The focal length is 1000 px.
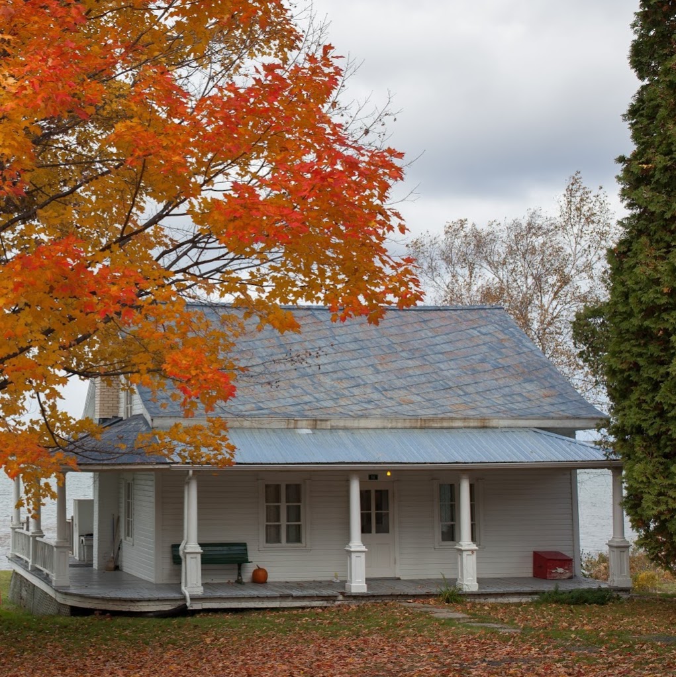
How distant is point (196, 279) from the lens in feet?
38.7

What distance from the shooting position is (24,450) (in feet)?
33.4

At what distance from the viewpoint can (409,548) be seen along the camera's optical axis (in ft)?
65.6

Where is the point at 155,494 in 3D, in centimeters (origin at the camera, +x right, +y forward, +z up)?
(-339, 1864, -290)

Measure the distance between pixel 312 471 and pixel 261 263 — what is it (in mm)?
8161

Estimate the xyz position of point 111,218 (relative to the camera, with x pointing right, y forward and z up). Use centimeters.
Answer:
(-279, 1236, 148)

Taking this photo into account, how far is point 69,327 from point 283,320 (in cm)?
236

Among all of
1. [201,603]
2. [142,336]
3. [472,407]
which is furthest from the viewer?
[472,407]

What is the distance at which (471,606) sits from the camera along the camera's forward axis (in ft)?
56.9

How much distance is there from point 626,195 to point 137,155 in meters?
9.64

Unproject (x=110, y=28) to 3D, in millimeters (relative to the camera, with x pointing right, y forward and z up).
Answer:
(-2609, 11469, 3545)

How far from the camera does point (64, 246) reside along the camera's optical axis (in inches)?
360

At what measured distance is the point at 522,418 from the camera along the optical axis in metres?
20.3

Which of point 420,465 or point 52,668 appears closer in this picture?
point 52,668

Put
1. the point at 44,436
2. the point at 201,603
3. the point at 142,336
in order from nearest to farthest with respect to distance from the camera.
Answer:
1. the point at 142,336
2. the point at 44,436
3. the point at 201,603

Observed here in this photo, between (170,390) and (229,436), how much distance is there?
5.88ft

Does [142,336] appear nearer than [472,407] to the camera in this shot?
Yes

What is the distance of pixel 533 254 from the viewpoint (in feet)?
126

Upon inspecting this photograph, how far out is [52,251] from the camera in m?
9.12

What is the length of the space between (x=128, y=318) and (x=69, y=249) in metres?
0.86

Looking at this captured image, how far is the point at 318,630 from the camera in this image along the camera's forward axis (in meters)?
14.8

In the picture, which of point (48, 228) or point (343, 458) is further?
point (343, 458)

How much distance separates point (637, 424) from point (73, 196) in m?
9.84
